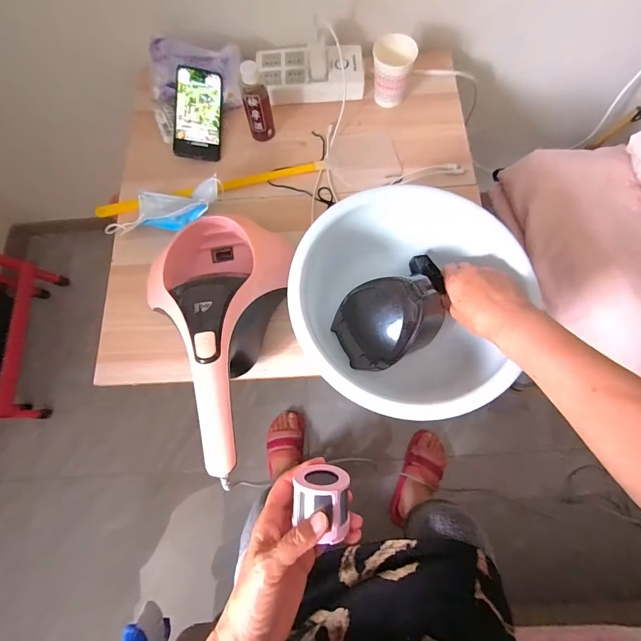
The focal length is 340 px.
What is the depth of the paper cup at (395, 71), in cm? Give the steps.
Edge pixels: (395, 33), (395, 107)
True span across the view ~ 12.4 cm
Span in pixels = 107 - 33 = 74 px
Depth = focal length * true span / span in pixels = 340 * 12.4 / 74 = 57.0 cm
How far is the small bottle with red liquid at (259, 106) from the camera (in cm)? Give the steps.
Edge pixels: (245, 60), (266, 141)
True span across the view ~ 13.6 cm
Span in pixels = sqrt((266 - 245)**2 + (141 - 60)**2) = 84 px
Depth = focal length * true span / span in pixels = 340 * 13.6 / 84 = 55.0 cm
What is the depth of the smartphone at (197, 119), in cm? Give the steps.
Edge pixels: (201, 68), (196, 159)
True span across the view ~ 15.9 cm
Span in pixels = sqrt((201 - 196)**2 + (159 - 68)**2) = 91 px
Depth = focal length * true span / span in pixels = 340 * 15.9 / 91 = 59.4 cm
